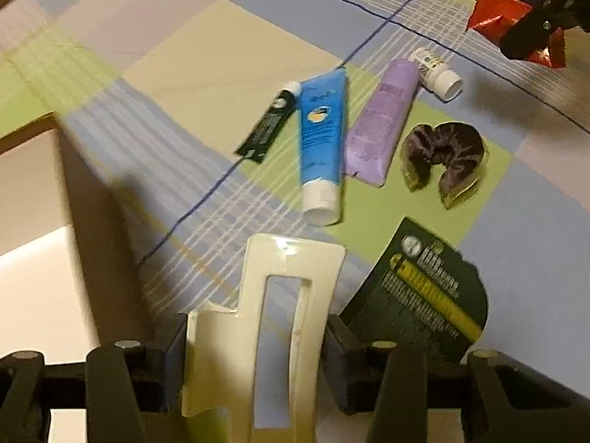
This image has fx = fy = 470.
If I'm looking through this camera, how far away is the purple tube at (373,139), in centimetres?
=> 34.5cm from the camera.
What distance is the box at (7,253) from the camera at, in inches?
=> The camera is 13.9in from the box at (7,253).
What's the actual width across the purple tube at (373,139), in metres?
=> About 0.034m.
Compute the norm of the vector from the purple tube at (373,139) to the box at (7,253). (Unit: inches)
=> I get 12.2in.
